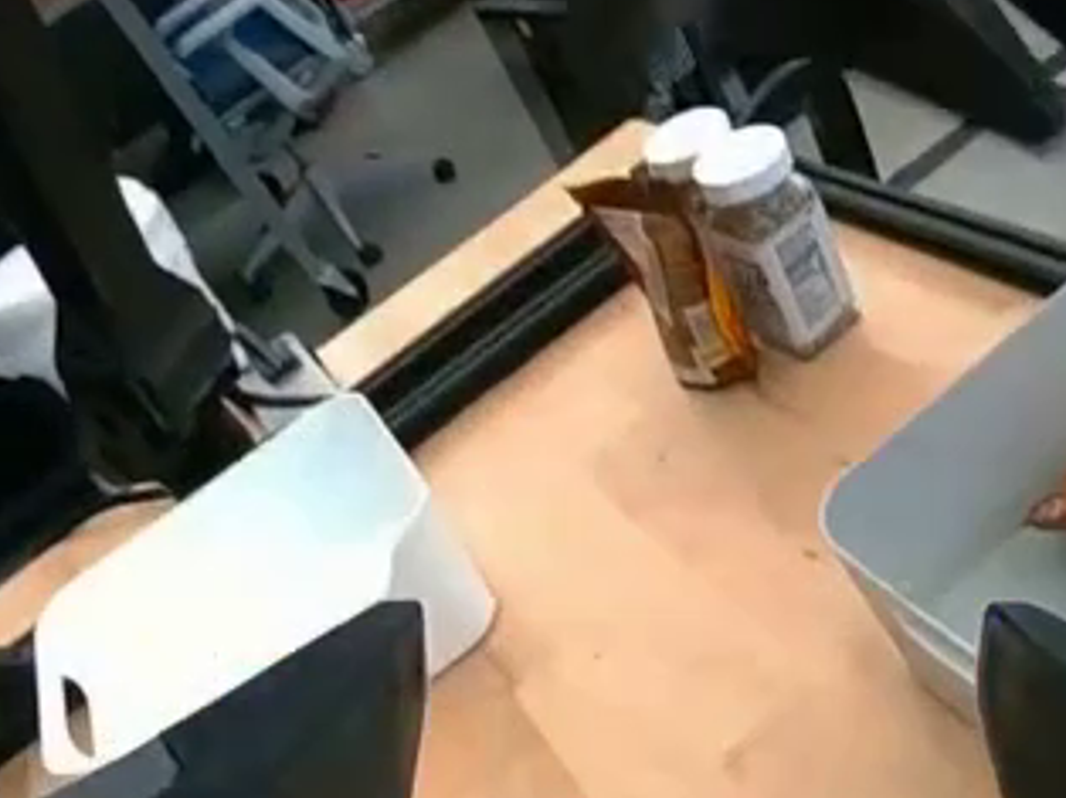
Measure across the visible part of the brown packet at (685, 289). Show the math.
True size ≈ 11.8 cm
Endpoints: (621, 179), (739, 381)
Size in the image = √((739 − 621)² + (381 − 179)²) = 234 px
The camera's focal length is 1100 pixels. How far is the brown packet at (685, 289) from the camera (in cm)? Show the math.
Distance from the camera = focal length × true size / size in the image = 1100 × 11.8 / 234 = 55.5 cm
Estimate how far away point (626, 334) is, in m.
0.636
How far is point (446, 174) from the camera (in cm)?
307.0
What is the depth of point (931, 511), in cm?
39.2
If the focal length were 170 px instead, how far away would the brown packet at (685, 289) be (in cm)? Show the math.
Distance from the camera = focal length × true size / size in the image = 170 × 11.8 / 234 = 8.6 cm
